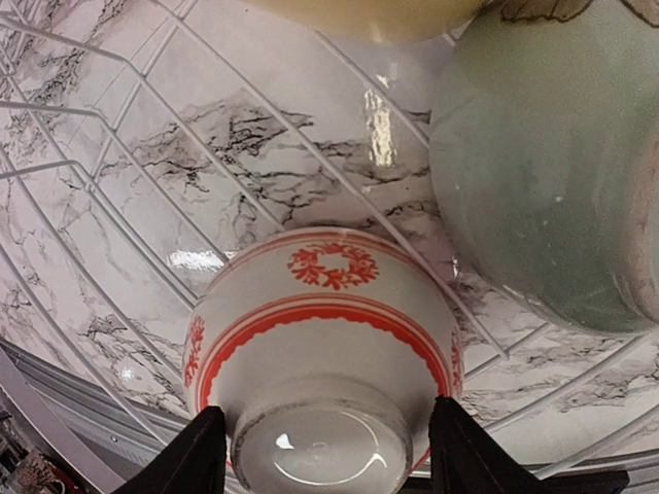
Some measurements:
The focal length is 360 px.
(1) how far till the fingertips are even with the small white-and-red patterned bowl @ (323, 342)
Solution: The small white-and-red patterned bowl @ (323, 342) is 0.4 inches ahead.
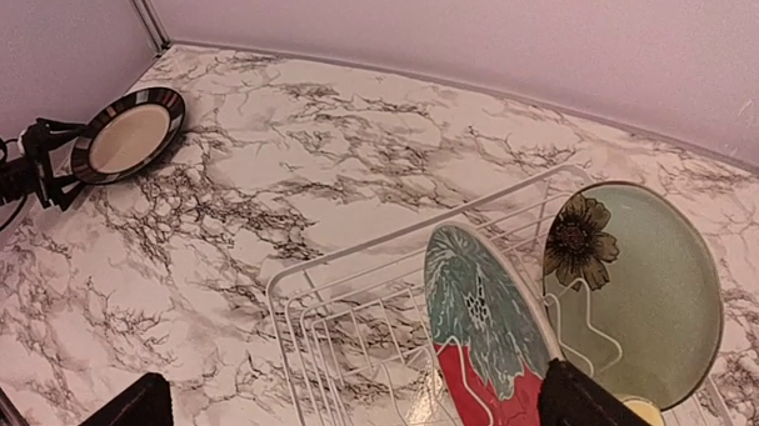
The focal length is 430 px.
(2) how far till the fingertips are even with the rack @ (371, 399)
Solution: The rack @ (371, 399) is 7.4 inches ahead.
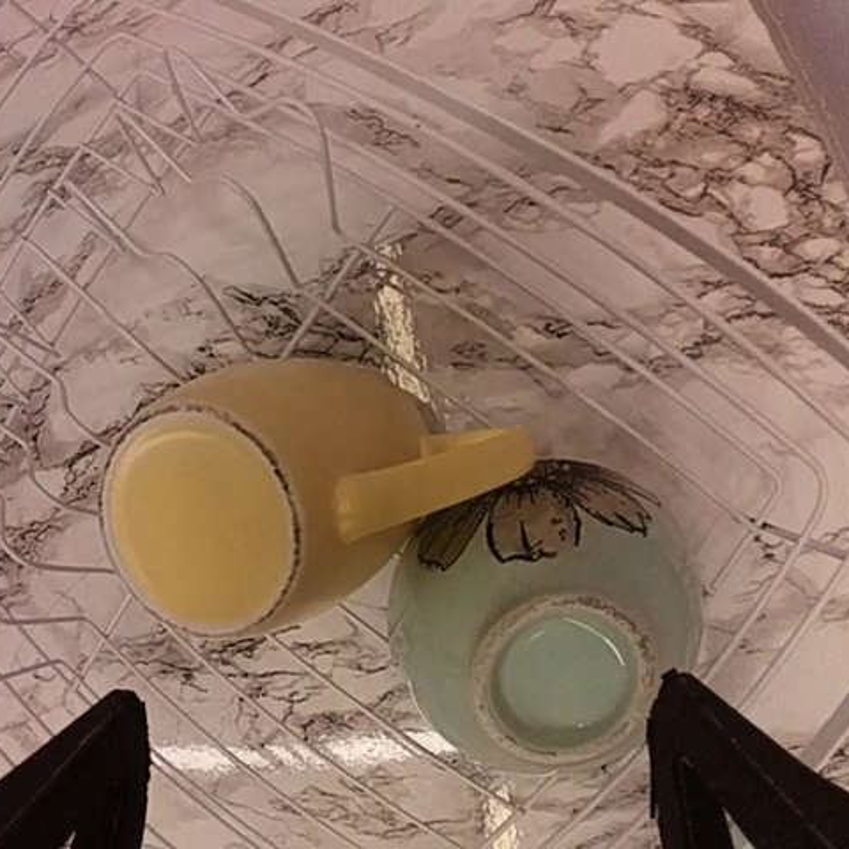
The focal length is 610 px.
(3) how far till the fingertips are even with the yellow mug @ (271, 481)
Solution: The yellow mug @ (271, 481) is 1.8 inches ahead.
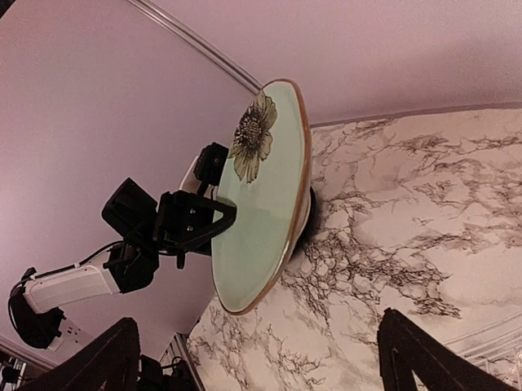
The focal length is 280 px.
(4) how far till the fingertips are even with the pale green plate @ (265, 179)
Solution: The pale green plate @ (265, 179) is 5.5 inches ahead.
